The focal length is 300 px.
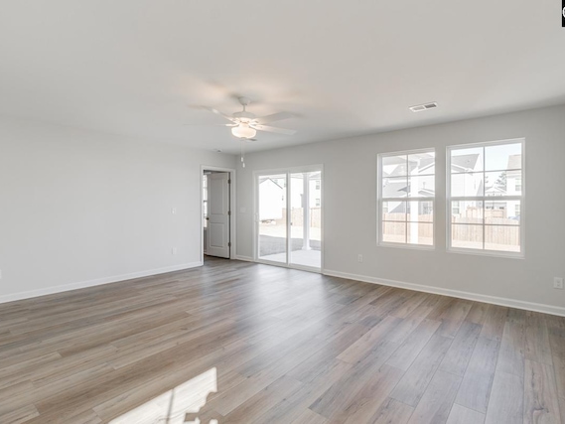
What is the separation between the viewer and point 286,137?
17.7 feet

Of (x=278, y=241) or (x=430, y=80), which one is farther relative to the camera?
(x=278, y=241)

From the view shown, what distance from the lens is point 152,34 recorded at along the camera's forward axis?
222cm

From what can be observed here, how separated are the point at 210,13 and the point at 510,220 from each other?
428cm

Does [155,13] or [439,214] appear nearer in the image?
[155,13]

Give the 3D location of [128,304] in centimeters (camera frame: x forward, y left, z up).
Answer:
(418, 210, -127)

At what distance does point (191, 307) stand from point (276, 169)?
11.5 feet

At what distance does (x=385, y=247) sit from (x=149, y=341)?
12.1 ft

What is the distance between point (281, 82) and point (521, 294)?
13.2 feet

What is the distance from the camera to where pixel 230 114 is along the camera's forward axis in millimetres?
3986

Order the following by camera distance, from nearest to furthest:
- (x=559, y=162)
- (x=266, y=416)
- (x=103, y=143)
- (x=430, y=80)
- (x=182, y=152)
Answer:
(x=266, y=416) < (x=430, y=80) < (x=559, y=162) < (x=103, y=143) < (x=182, y=152)

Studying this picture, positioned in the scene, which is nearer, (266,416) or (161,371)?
(266,416)

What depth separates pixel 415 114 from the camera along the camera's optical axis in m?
3.98

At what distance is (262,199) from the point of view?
696 centimetres

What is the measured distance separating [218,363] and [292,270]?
11.9 ft

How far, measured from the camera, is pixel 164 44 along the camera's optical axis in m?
2.34

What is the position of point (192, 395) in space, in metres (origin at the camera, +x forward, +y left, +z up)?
(2.14, 0.64, -1.30)

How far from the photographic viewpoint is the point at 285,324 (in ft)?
11.1

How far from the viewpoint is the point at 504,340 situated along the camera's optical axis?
290 cm

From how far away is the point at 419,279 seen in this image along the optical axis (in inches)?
181

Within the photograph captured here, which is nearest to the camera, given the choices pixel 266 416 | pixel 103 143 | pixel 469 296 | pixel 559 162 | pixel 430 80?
pixel 266 416

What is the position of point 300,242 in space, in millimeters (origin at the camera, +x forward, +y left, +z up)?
(6477, -399, -671)

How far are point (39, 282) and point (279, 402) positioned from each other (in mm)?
4423
